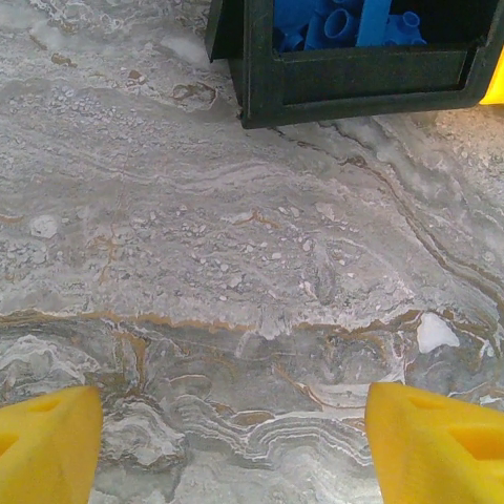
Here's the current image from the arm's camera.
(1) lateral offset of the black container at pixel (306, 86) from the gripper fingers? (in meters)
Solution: 0.030 meters to the right
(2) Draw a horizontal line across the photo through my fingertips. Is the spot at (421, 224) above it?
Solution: yes
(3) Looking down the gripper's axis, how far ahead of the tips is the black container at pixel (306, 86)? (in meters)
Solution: 0.113 meters
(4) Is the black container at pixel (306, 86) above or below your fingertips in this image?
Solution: above
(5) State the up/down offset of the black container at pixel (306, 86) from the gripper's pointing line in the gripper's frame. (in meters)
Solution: 0.061 meters up
